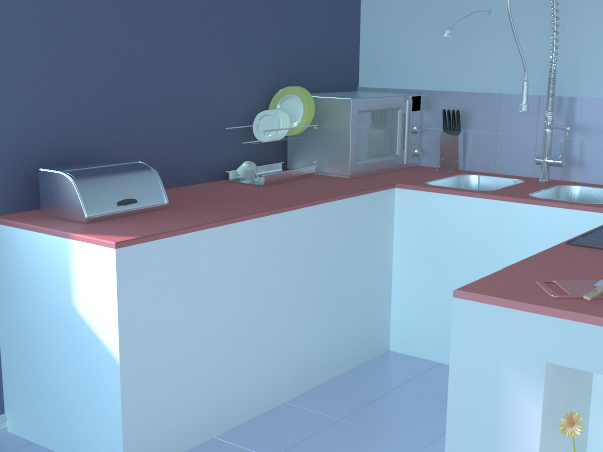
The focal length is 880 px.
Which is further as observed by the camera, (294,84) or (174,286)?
(294,84)

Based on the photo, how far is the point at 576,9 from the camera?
3.78 m

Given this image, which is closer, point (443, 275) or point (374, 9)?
point (443, 275)

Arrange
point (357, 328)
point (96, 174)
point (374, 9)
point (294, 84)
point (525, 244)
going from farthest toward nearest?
1. point (374, 9)
2. point (294, 84)
3. point (357, 328)
4. point (525, 244)
5. point (96, 174)

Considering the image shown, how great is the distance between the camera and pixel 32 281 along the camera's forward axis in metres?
2.83

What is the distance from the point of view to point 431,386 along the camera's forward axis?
3.49 m

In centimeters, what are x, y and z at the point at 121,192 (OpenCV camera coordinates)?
(-59, -11, 295)

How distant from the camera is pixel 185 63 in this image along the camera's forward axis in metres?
3.52

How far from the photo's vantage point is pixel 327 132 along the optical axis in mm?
3903

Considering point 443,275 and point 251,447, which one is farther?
point 443,275

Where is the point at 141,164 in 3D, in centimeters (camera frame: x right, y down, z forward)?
(-56, -21, 310)

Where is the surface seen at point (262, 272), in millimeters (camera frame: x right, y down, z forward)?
(-138, 164, 3112)

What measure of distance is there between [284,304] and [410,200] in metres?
0.82

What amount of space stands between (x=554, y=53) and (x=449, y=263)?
100cm

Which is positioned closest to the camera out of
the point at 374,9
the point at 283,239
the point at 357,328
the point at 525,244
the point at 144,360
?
the point at 144,360

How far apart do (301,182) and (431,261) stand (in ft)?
2.10

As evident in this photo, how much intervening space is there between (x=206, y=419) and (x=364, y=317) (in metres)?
0.97

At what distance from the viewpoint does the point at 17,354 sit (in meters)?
2.94

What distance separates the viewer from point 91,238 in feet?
8.60

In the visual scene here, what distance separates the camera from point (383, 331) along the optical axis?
151 inches

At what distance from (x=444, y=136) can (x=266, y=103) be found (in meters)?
0.87

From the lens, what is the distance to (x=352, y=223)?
3.53 m

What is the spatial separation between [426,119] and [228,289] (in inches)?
67.9
